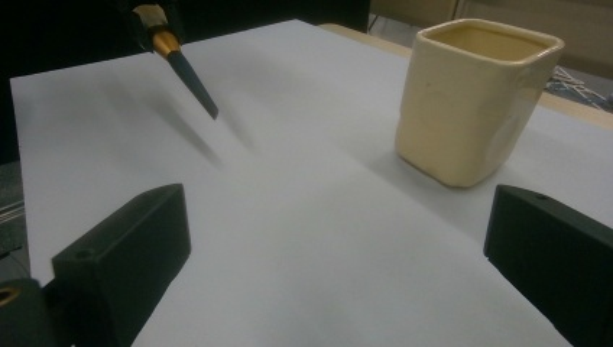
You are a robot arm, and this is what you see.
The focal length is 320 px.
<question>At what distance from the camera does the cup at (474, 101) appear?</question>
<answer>Its depth is about 0.209 m.</answer>
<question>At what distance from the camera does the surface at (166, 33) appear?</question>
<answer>Its depth is about 0.321 m.</answer>
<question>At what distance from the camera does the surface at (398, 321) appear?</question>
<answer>Its depth is about 0.179 m.</answer>
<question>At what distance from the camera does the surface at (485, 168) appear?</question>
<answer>Its depth is about 0.250 m.</answer>
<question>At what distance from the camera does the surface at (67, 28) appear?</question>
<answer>Its depth is about 0.596 m.</answer>
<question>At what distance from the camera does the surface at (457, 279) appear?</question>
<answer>Its depth is about 0.199 m.</answer>
